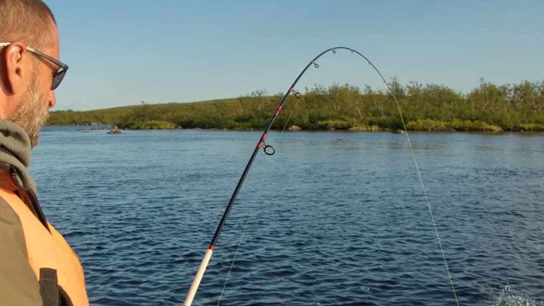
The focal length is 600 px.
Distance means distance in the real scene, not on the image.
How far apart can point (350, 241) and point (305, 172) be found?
1591 cm

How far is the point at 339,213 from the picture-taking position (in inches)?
716

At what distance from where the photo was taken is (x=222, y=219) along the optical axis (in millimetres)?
4582

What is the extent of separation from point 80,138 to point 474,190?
57.7 metres

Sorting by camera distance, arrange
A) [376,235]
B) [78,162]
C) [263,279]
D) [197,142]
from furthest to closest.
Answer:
[197,142] → [78,162] → [376,235] → [263,279]

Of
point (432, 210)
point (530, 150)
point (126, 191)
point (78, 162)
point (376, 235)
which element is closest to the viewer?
point (376, 235)

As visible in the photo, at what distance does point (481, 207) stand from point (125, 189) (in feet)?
42.3

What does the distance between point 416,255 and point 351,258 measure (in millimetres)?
1517

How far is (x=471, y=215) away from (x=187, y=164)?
64.6 ft

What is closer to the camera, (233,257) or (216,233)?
(216,233)

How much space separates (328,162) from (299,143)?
19686 mm

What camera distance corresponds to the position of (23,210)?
76.8 inches

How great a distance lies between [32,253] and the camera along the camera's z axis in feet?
6.12

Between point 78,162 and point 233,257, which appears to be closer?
point 233,257

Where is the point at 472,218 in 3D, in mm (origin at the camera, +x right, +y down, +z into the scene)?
(5862, 1920, 17548)

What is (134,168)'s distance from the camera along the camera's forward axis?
3237cm

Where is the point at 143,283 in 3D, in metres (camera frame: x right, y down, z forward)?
(-2.37, 2.41, 10.87)

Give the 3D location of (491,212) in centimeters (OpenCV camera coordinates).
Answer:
(675, 184, 1853)

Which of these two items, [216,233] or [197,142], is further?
[197,142]

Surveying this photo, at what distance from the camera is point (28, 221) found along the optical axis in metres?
1.93

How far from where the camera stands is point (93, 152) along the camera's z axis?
4505 cm

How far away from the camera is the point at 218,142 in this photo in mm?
59633

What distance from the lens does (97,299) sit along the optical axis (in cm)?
989
